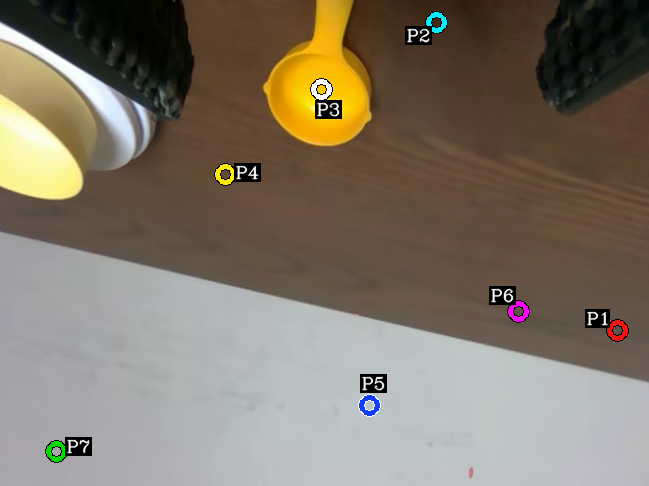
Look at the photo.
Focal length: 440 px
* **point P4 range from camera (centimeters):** 41
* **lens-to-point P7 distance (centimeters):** 53
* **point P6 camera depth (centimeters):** 50
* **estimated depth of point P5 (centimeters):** 55
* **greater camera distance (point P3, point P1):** point P1
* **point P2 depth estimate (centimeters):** 24
